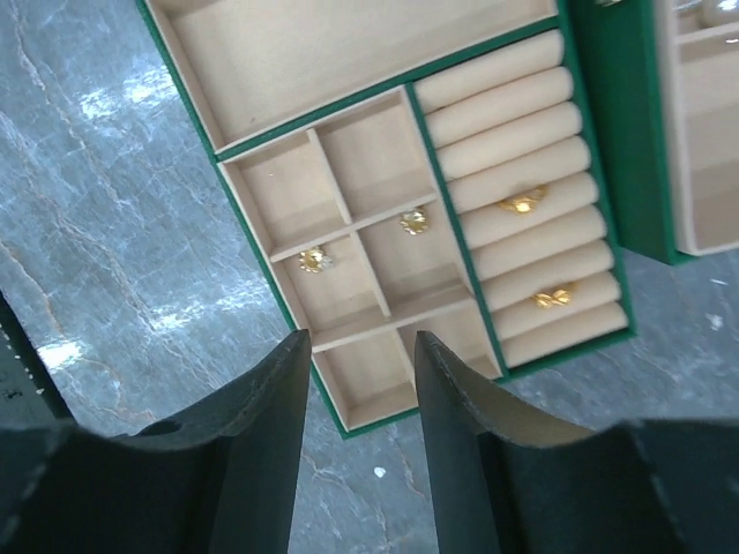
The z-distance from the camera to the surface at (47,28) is 191 mm.
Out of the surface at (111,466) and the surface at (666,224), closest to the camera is the surface at (111,466).
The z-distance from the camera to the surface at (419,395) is 141 mm.
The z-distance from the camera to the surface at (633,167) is 177 mm.
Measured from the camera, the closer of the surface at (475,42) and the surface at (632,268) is the surface at (475,42).
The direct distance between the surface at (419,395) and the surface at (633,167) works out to 125 mm.
